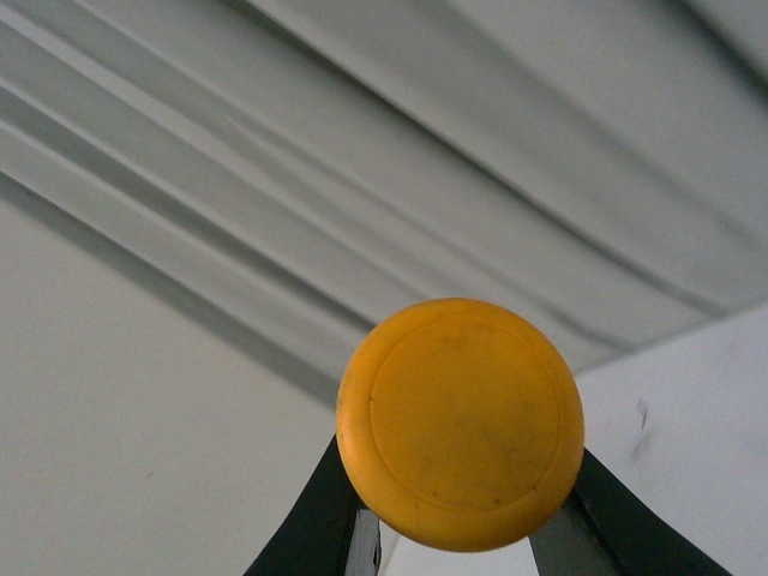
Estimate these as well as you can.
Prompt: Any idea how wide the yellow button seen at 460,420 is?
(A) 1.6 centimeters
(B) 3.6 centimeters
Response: (B) 3.6 centimeters

